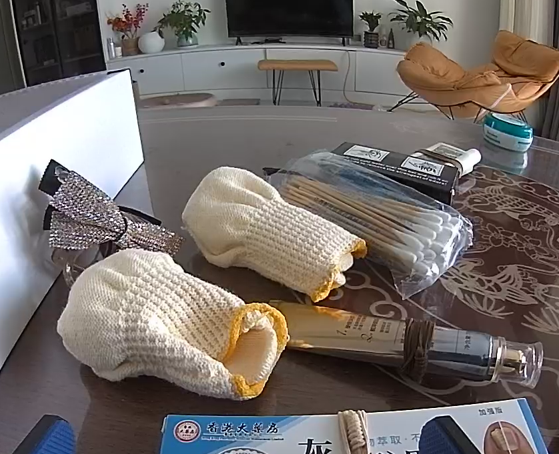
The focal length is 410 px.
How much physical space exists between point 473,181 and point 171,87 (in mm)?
2888

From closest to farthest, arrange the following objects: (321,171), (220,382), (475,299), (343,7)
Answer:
(220,382) → (475,299) → (321,171) → (343,7)

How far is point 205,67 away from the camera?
9.036 ft

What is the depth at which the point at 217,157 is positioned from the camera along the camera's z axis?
0.377 m

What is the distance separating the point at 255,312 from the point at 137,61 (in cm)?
312.3

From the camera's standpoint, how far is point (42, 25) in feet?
8.875

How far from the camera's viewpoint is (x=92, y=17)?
267.3 centimetres

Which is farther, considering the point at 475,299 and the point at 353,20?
the point at 353,20

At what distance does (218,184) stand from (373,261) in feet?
0.310

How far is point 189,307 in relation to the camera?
155 millimetres

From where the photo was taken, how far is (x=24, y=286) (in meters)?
0.179

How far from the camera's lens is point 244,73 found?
107.74 inches

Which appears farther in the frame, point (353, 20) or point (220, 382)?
point (353, 20)

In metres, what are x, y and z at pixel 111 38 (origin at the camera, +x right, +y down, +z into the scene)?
(-1.235, -1.510, 2.751)

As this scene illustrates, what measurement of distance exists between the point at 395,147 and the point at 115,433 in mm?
346

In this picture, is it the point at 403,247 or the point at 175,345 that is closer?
the point at 175,345

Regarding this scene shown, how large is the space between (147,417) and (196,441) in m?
0.039

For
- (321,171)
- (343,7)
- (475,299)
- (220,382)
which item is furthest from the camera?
(343,7)

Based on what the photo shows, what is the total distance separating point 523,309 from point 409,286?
65 millimetres

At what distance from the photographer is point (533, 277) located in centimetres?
20.9

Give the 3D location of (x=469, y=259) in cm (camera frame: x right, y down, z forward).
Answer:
(11.2, 1.5, 22.4)

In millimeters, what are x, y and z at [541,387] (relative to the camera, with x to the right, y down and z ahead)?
(114, 62, 140)

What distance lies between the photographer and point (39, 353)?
16.5cm
